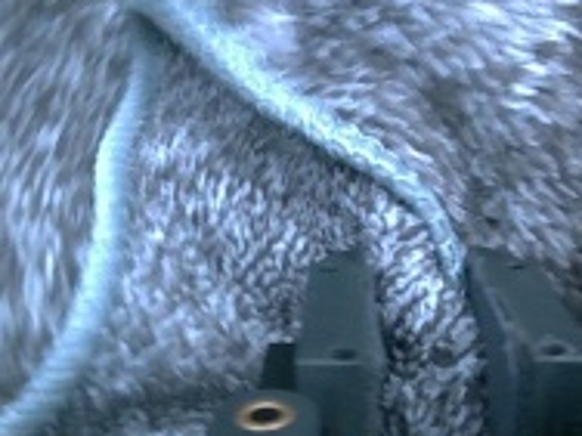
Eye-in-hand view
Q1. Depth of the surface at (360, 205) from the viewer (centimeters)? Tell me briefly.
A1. From the lens, the surface at (360, 205) is about 10.5 cm away.

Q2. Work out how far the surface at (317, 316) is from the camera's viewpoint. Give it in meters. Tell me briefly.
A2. Measured from the camera, the surface at (317, 316) is 0.082 m away.

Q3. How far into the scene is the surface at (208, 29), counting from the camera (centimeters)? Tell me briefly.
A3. Looking through the camera, the surface at (208, 29) is about 12.3 cm away.

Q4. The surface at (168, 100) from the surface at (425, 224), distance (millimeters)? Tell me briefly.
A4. Measured point to point, the surface at (168, 100) and the surface at (425, 224) are 57 mm apart.

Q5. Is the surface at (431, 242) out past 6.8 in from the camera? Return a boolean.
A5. False

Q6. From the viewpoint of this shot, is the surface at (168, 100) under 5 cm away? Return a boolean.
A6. False

